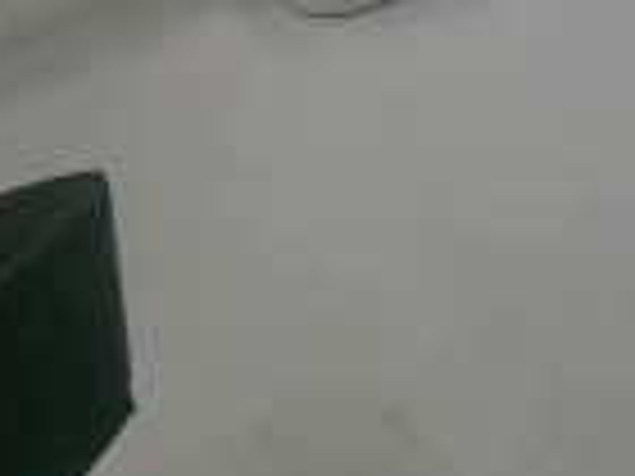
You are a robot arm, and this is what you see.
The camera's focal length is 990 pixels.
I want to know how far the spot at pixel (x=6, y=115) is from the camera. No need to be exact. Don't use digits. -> twenty-five centimetres
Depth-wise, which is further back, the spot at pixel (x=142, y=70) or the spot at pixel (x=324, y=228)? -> the spot at pixel (x=142, y=70)
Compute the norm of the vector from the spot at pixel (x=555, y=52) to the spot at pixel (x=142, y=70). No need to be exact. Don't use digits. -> eleven centimetres
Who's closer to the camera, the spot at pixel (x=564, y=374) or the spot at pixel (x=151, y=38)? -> the spot at pixel (x=564, y=374)
